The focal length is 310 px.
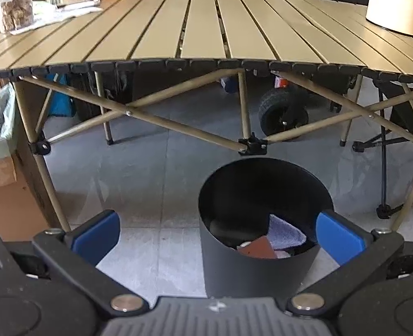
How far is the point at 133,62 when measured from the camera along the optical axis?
34.2 centimetres

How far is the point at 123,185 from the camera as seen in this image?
89.7cm

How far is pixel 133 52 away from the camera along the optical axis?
36.5 cm

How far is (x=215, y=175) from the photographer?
1.756 ft

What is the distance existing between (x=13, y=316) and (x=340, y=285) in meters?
0.074

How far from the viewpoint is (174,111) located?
3.968 feet

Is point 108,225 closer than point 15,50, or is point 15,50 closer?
point 108,225

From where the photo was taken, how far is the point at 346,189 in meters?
0.881

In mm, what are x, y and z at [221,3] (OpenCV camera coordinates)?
(30, -358, 610)

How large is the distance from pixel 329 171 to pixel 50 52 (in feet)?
2.806

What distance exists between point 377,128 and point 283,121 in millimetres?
471

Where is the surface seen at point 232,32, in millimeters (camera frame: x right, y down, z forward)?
(39, -201, 429)

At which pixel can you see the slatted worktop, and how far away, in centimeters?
(221,25), 46.6 centimeters

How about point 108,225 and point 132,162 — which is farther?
point 132,162

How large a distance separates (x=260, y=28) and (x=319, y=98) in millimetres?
956

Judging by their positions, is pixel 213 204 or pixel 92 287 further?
pixel 213 204

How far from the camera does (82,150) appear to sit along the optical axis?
1020 mm

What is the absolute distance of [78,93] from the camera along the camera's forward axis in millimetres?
450
